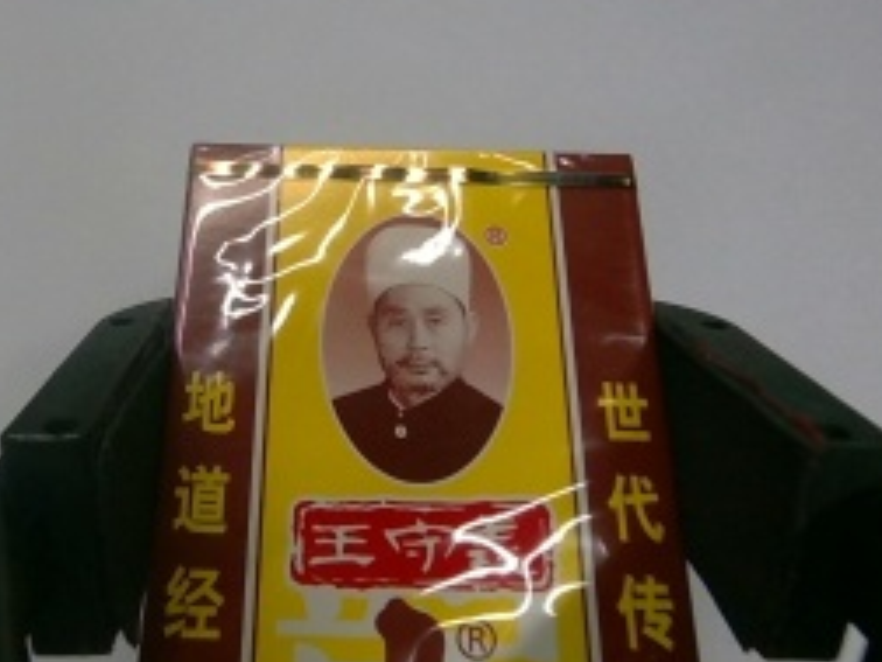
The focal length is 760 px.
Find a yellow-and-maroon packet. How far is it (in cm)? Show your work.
Location: (421, 576)
Endpoints: (169, 437), (666, 437)
Size in pixels = 666 − 169 = 497 px
Physical size ≈ 5.4 cm
Depth = focal length × physical size / size in pixels = 760 × 5.4 / 497 = 8.3 cm
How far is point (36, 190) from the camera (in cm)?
17.1
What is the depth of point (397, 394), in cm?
8.4
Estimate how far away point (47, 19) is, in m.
0.197
